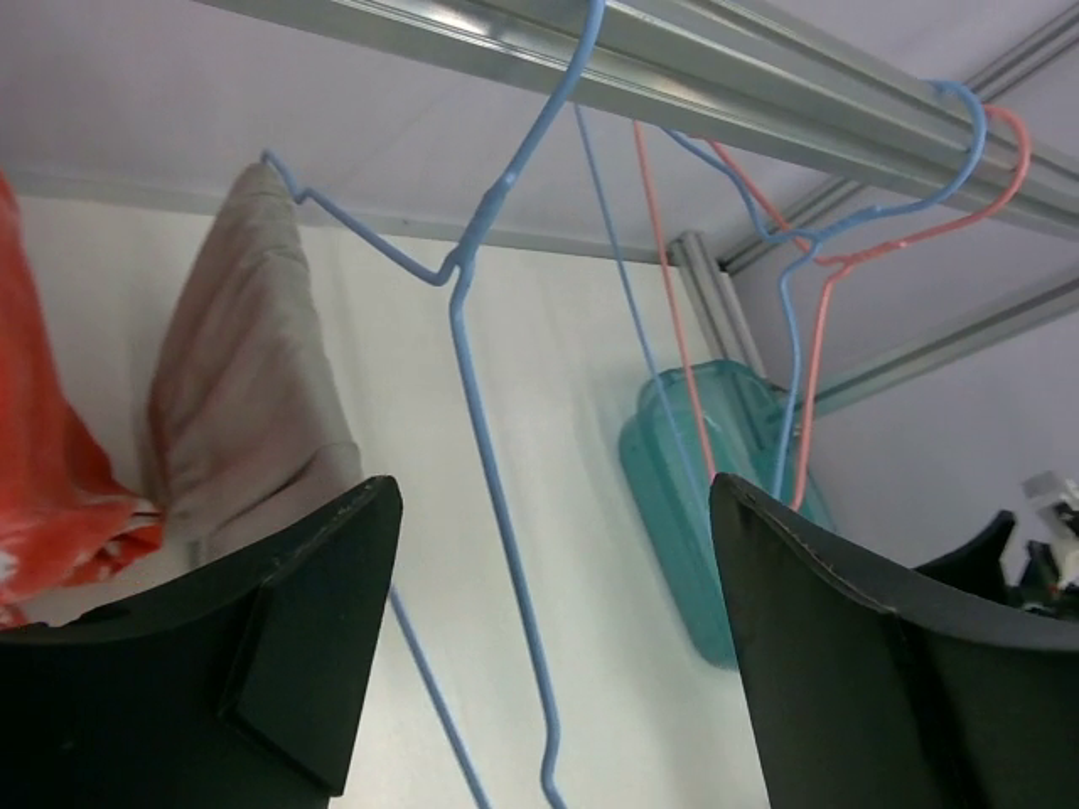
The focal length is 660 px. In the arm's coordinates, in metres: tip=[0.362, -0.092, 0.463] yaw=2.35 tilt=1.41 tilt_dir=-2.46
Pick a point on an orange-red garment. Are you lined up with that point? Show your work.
Orange-red garment: at (73, 526)
Spot straight below the gripper: (228, 681)
Gap right in the image ≈ -0.103 m
Gap up in the image ≈ 0.028 m
Image right, in the arm's axes = (cos(yaw), sin(yaw)) = (cos(2.35), sin(2.35)) = (-0.703, 0.711)
Image up, in the arm's axes = (-sin(yaw), cos(yaw)) = (-0.711, -0.703)
Move = gap right * image right + gap up * image up = -0.103 * (-0.703, 0.711) + 0.028 * (-0.711, -0.703) = (0.053, -0.093) m
New position = tip + move = (0.362, -0.092) + (0.053, -0.093) = (0.415, -0.185) m
Distance to move = sqrt(0.053^2 + (-0.093)^2) = 0.107 m
Lined up (within 0.02 m)? 0.107 >= 0.02, so no
